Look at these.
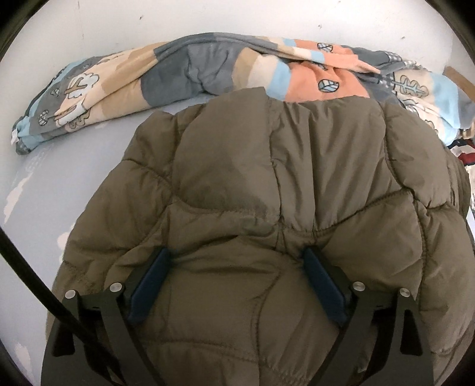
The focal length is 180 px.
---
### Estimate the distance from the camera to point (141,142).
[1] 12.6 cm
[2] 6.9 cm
1

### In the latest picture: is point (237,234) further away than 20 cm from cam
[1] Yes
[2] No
2

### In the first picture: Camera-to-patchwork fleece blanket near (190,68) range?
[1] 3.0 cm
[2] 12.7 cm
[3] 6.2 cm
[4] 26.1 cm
4

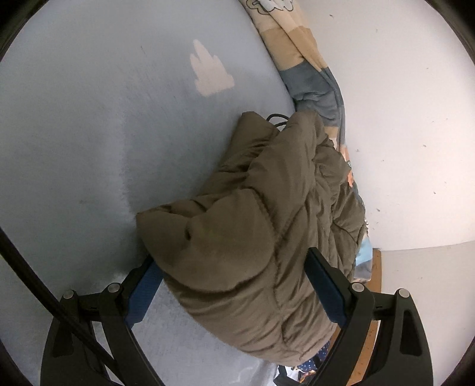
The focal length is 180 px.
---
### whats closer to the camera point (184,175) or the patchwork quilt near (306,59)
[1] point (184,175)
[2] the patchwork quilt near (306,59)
1

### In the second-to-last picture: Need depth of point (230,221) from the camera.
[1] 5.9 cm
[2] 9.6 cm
2

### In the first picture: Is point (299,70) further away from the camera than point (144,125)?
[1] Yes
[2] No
1

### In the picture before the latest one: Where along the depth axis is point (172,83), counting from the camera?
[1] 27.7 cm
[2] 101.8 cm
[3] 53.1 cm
1

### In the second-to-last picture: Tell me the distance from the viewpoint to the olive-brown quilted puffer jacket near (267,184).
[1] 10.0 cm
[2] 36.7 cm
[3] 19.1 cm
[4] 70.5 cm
1

